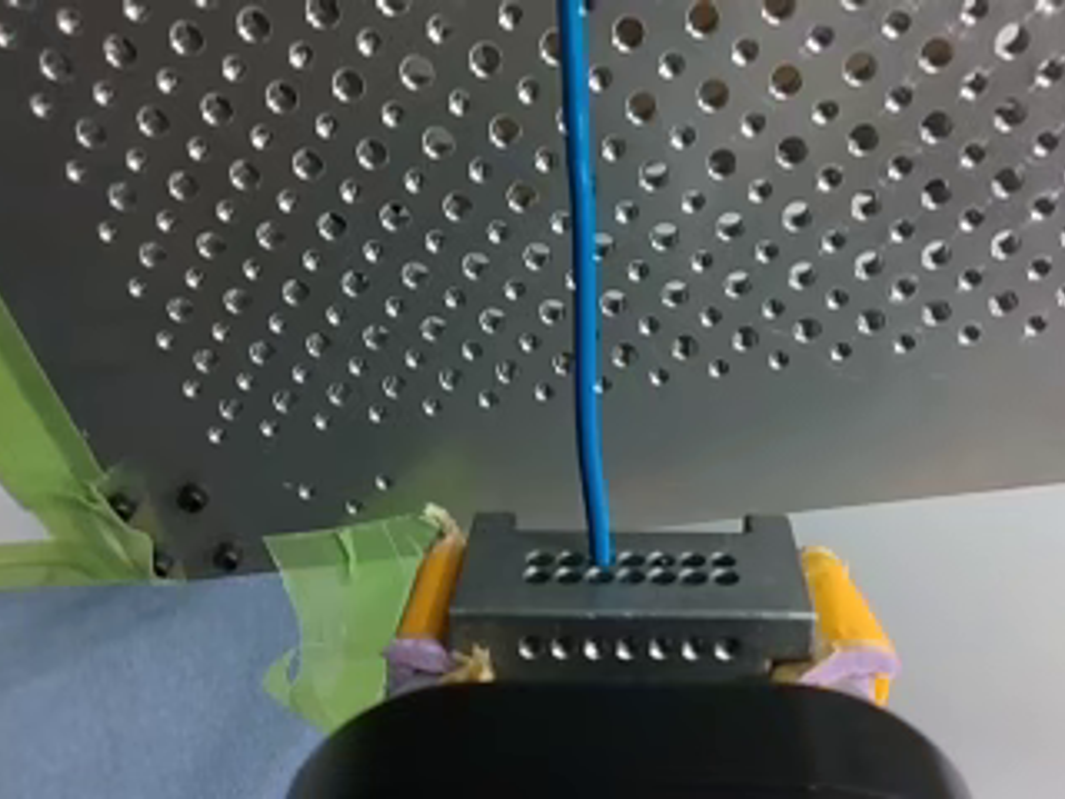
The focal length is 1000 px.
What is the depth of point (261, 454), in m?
0.36
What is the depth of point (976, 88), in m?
0.28
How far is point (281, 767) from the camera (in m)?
0.51
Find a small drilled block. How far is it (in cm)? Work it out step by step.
Position in the image: (697, 607)
Edge pixels: (457, 596), (807, 600)
Apparent span = √((807 - 457)² + (600 - 596)²) = 350 px
Actual span ≈ 4.0 cm
Depth = focal length × actual span / apparent span = 1000 × 4.0 / 350 = 11.4 cm
